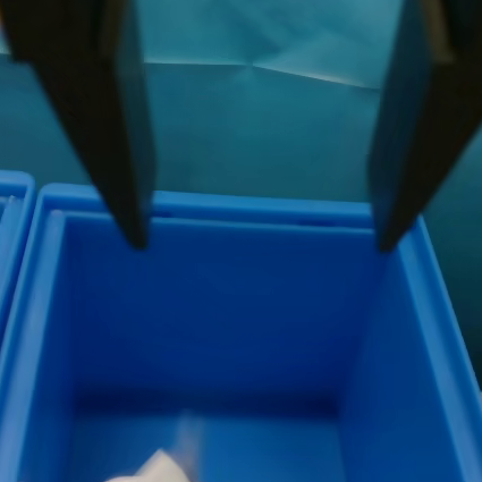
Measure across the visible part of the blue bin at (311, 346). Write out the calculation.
True size ≈ 15.2 cm
Edges: (1, 351), (464, 351)
Apparent size = 464 − 1 = 463 px
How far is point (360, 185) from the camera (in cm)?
45.5
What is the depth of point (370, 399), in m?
0.306
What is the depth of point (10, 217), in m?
0.260
